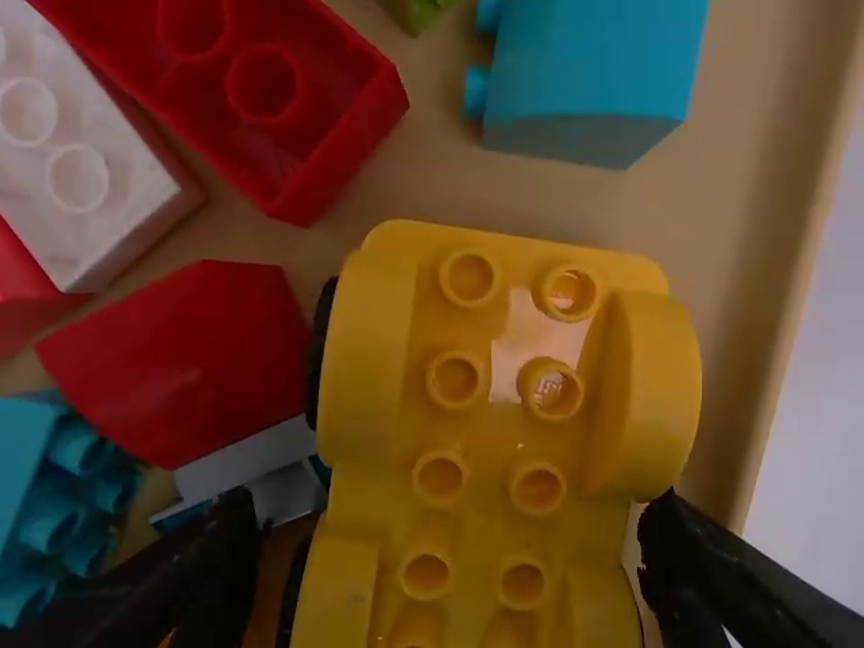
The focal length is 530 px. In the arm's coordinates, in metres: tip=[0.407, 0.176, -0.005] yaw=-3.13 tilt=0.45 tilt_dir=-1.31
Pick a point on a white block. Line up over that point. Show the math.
White block: at (100, 174)
Going straight down, the gripper lands at: (446, 520)
Error right in the image ~ -0.063 m
Error up in the image ~ 0.063 m
Image right, in the arm's axes = (cos(yaw), sin(yaw)) = (cos(-3.13), sin(-3.13)) = (-1.000, -0.012)
Image up, in the arm's axes = (-sin(yaw), cos(yaw)) = (0.012, -1.000)
Move = error right * image right + error up * image up = -0.063 * (-1.000, -0.012) + 0.063 * (0.012, -1.000) = (0.064, -0.062) m
New position = tip + move = (0.407, 0.176) + (0.064, -0.062) = (0.471, 0.114) m
Length of the move = sqrt(0.064**2 + (-0.062)**2) = 0.089 m
Lined up before the move (within 0.02 m)? 0.089 >= 0.02, so no
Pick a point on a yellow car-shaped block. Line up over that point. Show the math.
Yellow car-shaped block: at (498, 419)
Going straight down, the gripper lands at: (446, 520)
Error right in the image ~ 0.009 m
Error up in the image ~ 0.022 m
Image right, in the arm's axes = (cos(yaw), sin(yaw)) = (cos(-3.13), sin(-3.13)) = (-1.000, -0.012)
Image up, in the arm's axes = (-sin(yaw), cos(yaw)) = (0.012, -1.000)
Move = error right * image right + error up * image up = 0.009 * (-1.000, -0.012) + 0.022 * (0.012, -1.000) = (-0.009, -0.022) m
New position = tip + move = (0.407, 0.176) + (-0.009, -0.022) = (0.398, 0.154) m
Length of the move = sqrt((-0.009)**2 + (-0.022)**2) = 0.024 m
Lined up before the move (within 0.02 m)? 0.024 >= 0.02, so no
